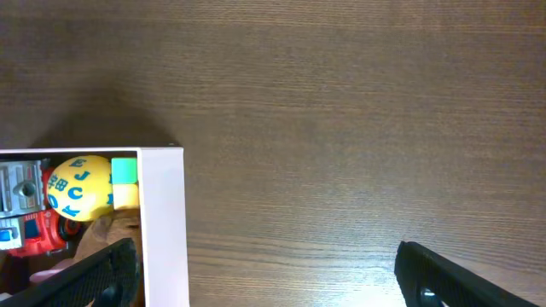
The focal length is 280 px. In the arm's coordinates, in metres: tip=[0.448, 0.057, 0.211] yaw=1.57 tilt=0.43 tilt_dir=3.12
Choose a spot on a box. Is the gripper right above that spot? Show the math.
Box: at (159, 159)
Going straight down, the gripper lands at: (268, 184)
Gap right in the picture ≈ -0.097 m
Gap up in the picture ≈ 0.029 m
Picture right, in the arm's axes = (cos(yaw), sin(yaw)) = (cos(1.57), sin(1.57)) = (0.001, 1.000)
Picture up, in the arm's axes = (-sin(yaw), cos(yaw)) = (-1.000, 0.001)
Move = gap right × picture right + gap up × picture up = -0.097 × (0.001, 1.000) + 0.029 × (-1.000, 0.001) = (-0.029, -0.097) m
Goal = tip + move = (0.448, 0.057) + (-0.029, -0.097) = (0.419, -0.040) m
Distance to move = √((-0.029)² + (-0.097)²) = 0.101 m
Lined up (within 0.02 m)? 0.101 ≥ 0.02, so no
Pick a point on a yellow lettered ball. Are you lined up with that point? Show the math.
Yellow lettered ball: at (80, 196)
Going straight down, the gripper lands at: (268, 184)
Gap right in the picture ≈ -0.170 m
Gap up in the picture ≈ -0.006 m
Picture right, in the arm's axes = (cos(yaw), sin(yaw)) = (cos(1.57), sin(1.57)) = (0.001, 1.000)
Picture up, in the arm's axes = (-sin(yaw), cos(yaw)) = (-1.000, 0.001)
Move = gap right × picture right + gap up × picture up = -0.170 × (0.001, 1.000) + (-0.006) × (-1.000, 0.001) = (0.006, -0.170) m
Goal = tip + move = (0.448, 0.057) + (0.006, -0.170) = (0.454, -0.113) m
Distance to move = √(0.006² + (-0.170)²) = 0.170 m
Lined up (within 0.02 m)? 0.170 ≥ 0.02, so no
